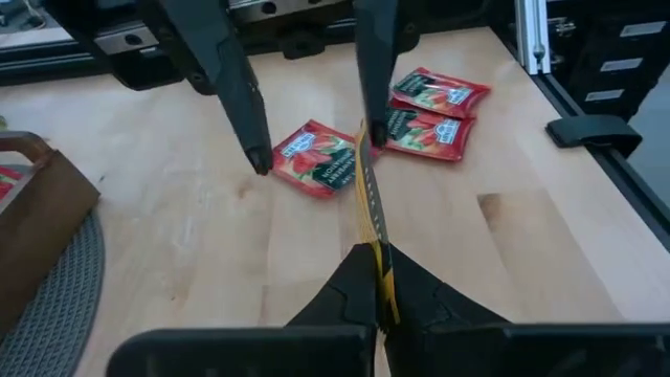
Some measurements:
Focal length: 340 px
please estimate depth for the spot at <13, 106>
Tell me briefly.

Its depth is about 39.0 cm.

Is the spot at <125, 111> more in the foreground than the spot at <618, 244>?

no

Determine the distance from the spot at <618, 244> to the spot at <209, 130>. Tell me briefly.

31.7 cm

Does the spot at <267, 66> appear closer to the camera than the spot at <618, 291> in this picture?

no

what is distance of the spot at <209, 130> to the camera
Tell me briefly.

I'd say 31.3 cm.

